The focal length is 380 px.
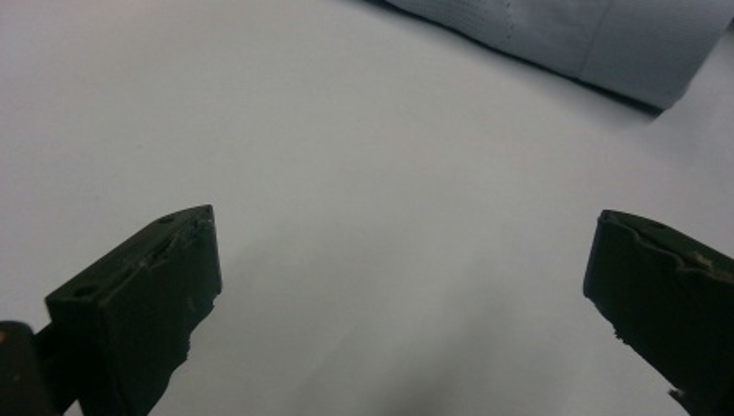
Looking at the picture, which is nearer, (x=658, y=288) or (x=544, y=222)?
(x=658, y=288)

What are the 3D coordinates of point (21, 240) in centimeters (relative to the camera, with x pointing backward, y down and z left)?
(-15.9, 1.3, 14.7)

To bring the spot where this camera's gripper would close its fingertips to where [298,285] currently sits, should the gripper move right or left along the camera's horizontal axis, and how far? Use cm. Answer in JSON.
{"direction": "left", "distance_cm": 3.7}

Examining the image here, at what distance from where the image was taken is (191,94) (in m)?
0.220

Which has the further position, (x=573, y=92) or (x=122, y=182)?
(x=573, y=92)

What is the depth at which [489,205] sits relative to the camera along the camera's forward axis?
0.181 metres

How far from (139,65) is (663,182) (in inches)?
12.25

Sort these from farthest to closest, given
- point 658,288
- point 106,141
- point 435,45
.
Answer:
point 435,45, point 106,141, point 658,288

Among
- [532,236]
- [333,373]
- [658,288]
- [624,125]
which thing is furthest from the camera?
[624,125]

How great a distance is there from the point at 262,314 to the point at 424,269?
2.69 inches

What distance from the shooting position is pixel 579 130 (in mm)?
216

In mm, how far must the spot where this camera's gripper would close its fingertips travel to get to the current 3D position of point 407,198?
70

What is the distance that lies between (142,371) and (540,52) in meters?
0.265

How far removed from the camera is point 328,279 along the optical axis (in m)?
0.155

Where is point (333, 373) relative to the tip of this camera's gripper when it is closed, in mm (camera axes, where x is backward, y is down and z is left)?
(-20, 51, 22)

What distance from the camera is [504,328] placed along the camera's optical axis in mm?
145

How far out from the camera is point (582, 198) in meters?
0.186

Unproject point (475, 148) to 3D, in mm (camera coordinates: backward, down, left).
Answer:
(-204, -33, -58)

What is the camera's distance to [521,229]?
173mm

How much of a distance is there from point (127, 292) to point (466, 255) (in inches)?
5.20

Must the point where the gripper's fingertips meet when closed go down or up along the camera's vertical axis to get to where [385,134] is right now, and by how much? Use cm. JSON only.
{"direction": "up", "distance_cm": 4.8}

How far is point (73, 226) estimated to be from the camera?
0.164 m

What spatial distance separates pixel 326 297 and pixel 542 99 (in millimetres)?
180

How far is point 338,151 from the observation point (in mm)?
198

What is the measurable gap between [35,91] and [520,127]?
28.1cm

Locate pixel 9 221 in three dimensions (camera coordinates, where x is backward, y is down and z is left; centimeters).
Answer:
(-16.4, 0.6, 15.7)

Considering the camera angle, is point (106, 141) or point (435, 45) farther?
point (435, 45)
